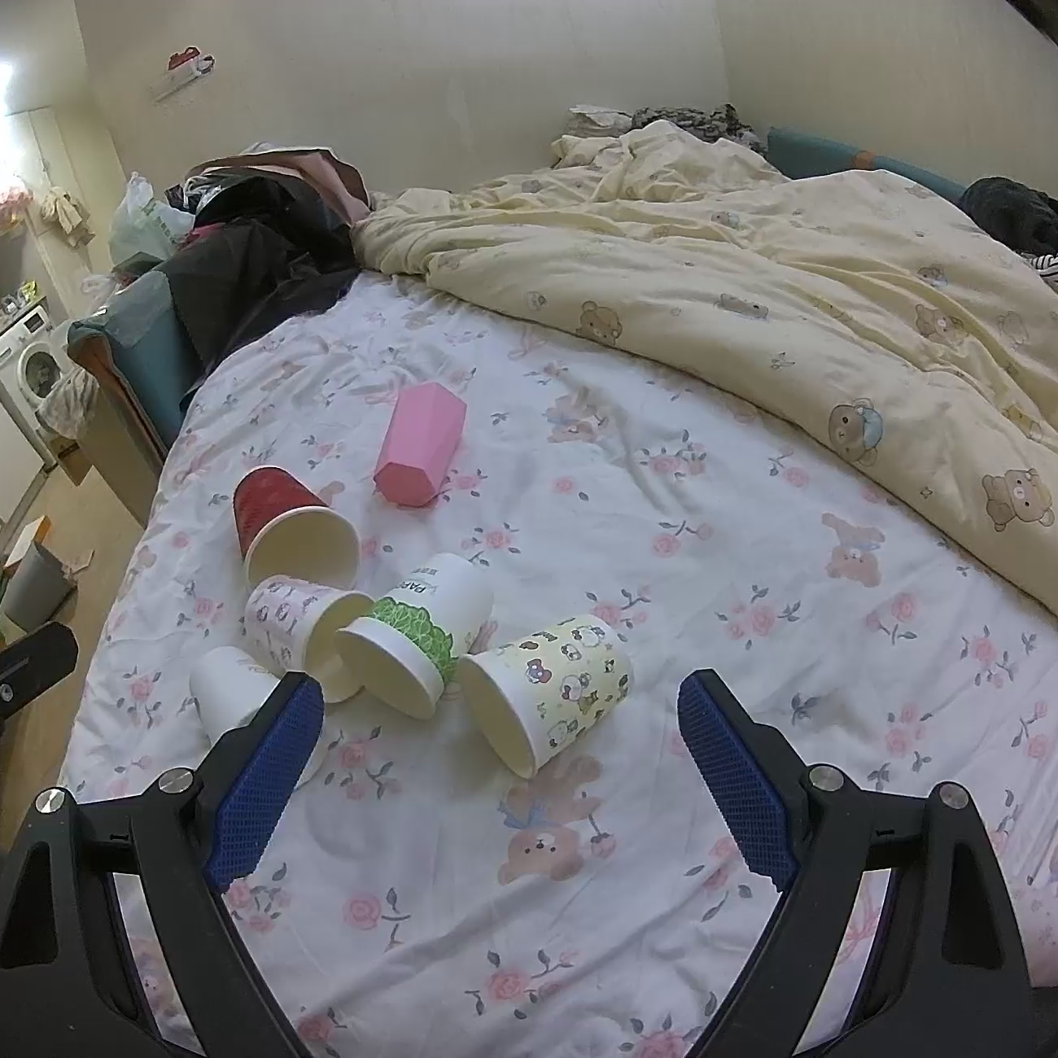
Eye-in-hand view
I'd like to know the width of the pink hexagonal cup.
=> 2.2 inches.
